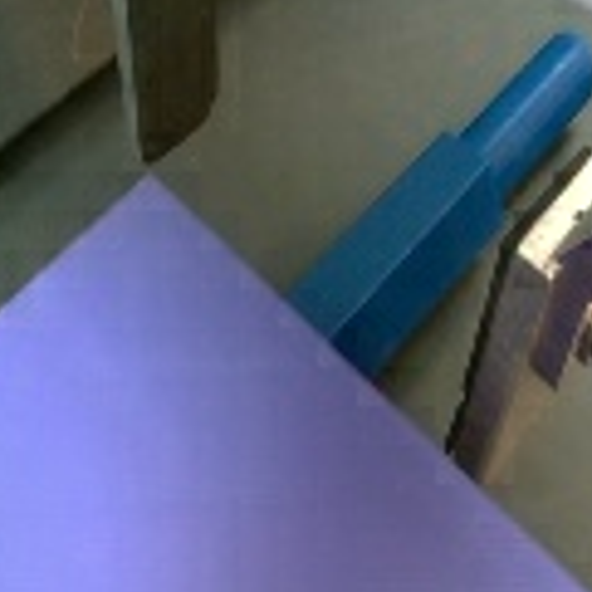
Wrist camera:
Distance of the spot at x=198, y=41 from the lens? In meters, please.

It's roughly 0.123 m from the lens.

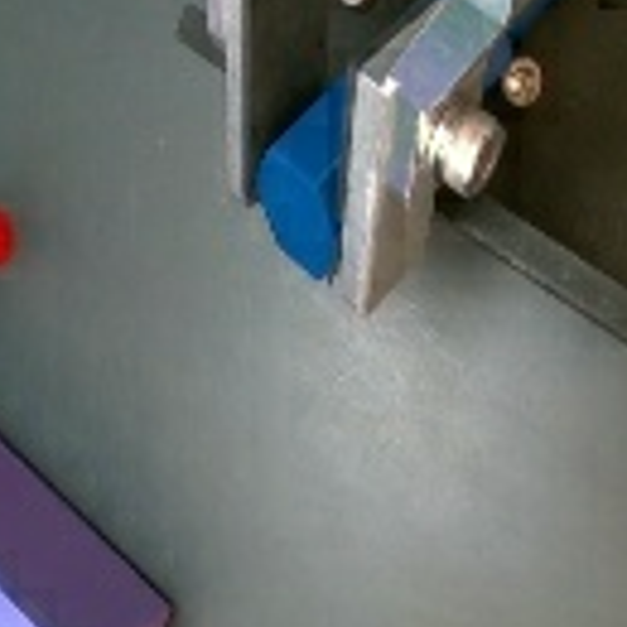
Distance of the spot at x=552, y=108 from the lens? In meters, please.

It's roughly 0.199 m from the lens.

